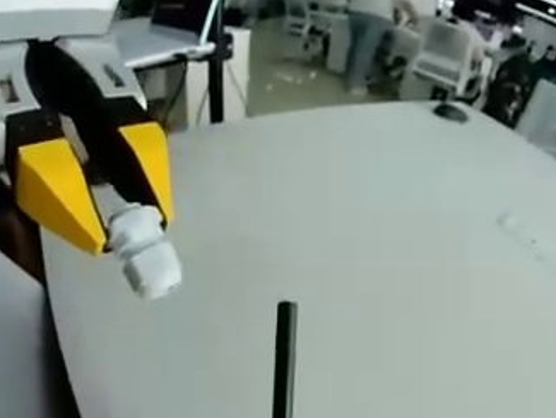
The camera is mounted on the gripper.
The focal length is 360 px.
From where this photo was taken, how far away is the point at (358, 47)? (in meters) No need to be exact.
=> ~3.34 m
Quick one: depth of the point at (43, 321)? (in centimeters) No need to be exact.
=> ~28 cm
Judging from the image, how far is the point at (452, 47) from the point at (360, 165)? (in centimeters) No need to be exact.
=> ~267 cm
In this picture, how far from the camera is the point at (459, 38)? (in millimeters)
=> ~2447 mm
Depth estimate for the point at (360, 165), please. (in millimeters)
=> ~569 mm
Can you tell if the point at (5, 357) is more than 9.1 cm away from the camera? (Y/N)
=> Y
